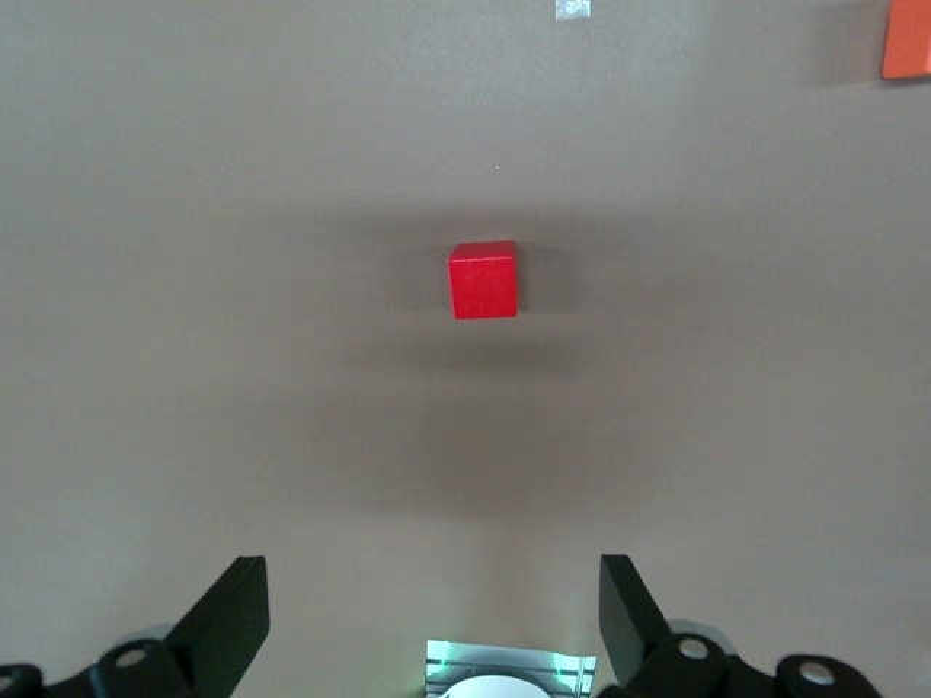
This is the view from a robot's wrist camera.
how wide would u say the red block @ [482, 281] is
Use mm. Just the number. 52
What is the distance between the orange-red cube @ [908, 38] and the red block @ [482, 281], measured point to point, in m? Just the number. 0.320
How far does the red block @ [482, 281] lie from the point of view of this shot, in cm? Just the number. 42.5
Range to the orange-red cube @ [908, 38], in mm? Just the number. 366
